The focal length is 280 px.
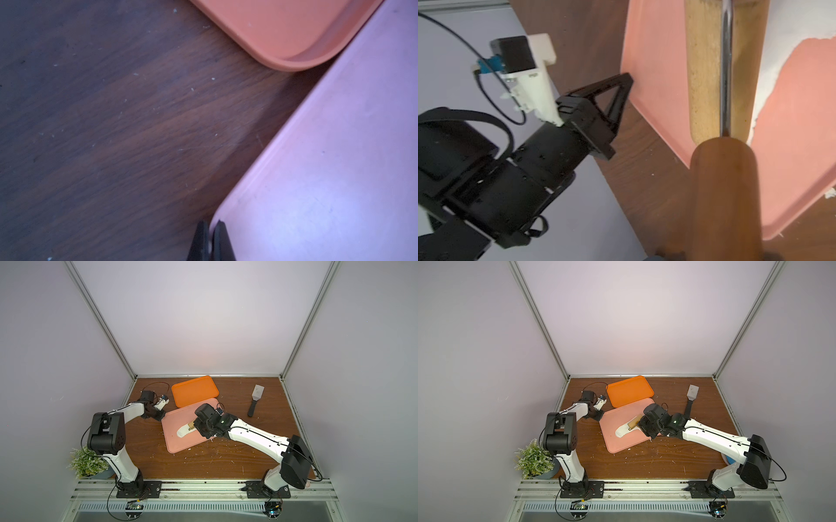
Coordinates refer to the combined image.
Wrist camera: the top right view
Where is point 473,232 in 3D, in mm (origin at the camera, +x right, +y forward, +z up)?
(-123, 290, -79)

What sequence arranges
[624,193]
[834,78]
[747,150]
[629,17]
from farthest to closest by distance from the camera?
[624,193]
[629,17]
[834,78]
[747,150]

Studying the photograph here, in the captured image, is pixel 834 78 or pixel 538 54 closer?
pixel 834 78

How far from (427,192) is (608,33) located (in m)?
0.25

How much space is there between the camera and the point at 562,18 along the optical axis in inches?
20.09

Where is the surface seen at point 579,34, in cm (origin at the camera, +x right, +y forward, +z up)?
(-6.9, 47.6, 14.5)

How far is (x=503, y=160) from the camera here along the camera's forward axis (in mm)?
313

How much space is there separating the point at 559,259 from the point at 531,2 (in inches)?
19.36

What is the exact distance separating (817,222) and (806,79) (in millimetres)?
130

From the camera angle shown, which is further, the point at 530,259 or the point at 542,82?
the point at 530,259

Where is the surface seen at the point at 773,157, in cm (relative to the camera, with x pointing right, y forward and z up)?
(13.9, 24.3, -2.5)

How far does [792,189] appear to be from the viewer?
237mm

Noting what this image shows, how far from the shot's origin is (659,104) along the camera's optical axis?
14.28 inches

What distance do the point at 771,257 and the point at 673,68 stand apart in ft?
0.88

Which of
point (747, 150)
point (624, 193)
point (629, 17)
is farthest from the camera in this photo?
point (624, 193)

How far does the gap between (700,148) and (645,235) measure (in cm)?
51.3

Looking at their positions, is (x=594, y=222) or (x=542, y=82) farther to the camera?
(x=594, y=222)

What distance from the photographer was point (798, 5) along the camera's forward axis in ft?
0.57

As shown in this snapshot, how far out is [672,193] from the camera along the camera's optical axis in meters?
0.43

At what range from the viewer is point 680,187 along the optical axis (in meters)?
0.41

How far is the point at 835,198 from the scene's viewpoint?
8.11 inches

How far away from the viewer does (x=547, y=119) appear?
325 mm

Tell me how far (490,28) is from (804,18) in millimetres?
720
